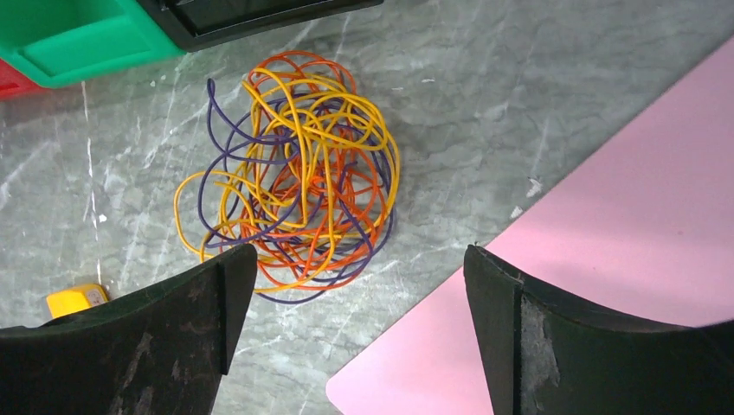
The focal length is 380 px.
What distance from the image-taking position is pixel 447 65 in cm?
19.7

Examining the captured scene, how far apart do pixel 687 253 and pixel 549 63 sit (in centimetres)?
11.1

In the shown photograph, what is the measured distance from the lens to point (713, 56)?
160 millimetres

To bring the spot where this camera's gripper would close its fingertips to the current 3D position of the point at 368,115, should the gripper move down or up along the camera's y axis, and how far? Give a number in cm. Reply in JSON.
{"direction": "up", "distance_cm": 6.6}

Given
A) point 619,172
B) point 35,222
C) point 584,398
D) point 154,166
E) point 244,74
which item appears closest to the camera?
point 584,398

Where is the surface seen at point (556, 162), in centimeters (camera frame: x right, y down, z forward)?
(9.2, -2.2, 18.8)

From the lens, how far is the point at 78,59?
228mm

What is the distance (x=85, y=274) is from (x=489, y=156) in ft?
1.127

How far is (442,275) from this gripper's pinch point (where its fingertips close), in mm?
84

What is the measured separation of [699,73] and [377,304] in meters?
0.197

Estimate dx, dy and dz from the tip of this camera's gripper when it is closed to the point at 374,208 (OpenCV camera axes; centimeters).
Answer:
(0.6, -1.7, 7.4)

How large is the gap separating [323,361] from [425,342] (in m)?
0.075

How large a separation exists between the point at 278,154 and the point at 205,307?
14.2 cm

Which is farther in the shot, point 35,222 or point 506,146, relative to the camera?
point 35,222

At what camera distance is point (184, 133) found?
0.260 meters

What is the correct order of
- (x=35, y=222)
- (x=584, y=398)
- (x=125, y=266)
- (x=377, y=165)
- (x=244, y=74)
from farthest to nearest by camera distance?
(x=35, y=222)
(x=125, y=266)
(x=244, y=74)
(x=377, y=165)
(x=584, y=398)

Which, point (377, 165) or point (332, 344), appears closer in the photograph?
point (377, 165)

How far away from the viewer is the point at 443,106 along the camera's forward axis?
20.1 cm

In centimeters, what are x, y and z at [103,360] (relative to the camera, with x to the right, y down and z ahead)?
(-4.6, 2.7, 6.4)

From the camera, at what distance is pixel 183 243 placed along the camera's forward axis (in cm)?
27.7

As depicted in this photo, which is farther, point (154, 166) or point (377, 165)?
point (154, 166)

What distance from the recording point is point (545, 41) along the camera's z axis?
0.180m

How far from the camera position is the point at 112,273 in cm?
30.9

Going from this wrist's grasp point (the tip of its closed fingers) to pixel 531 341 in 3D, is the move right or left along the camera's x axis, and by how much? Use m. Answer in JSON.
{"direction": "right", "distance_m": 0.041}

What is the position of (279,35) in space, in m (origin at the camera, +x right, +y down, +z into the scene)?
(-0.057, -0.102, 0.224)

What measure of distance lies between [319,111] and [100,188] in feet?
0.697

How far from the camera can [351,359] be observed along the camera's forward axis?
0.810 feet
